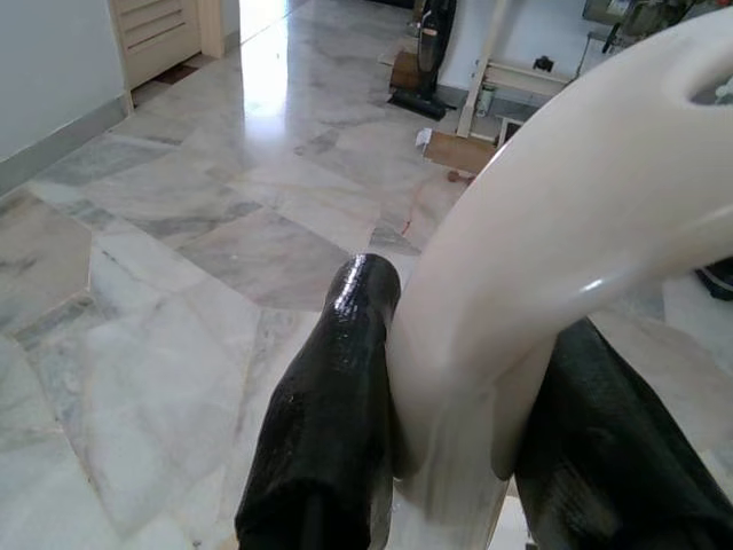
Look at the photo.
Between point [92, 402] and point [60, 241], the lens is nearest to point [92, 402].
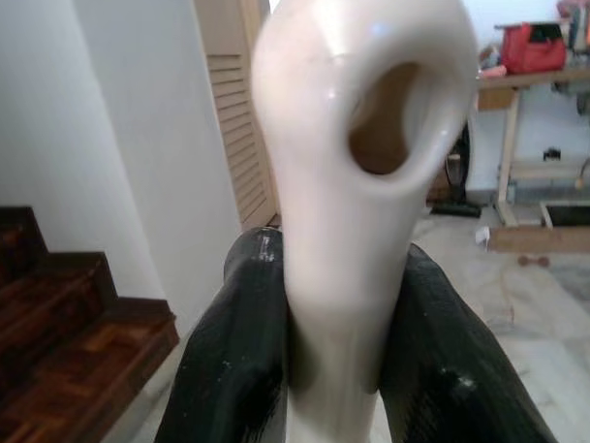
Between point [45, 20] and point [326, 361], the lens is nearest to point [326, 361].
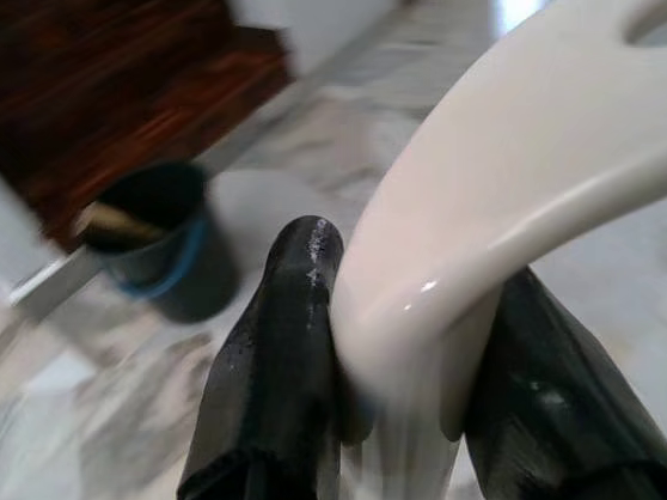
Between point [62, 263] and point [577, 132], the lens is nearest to point [577, 132].
